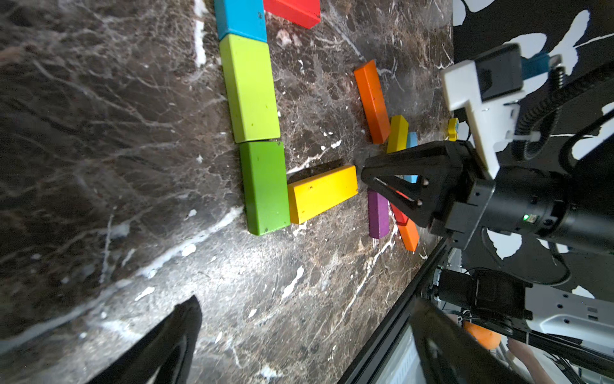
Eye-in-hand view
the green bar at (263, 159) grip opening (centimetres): 3
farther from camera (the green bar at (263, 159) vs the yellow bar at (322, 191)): yellow bar
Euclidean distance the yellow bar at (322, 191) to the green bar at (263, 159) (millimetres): 66
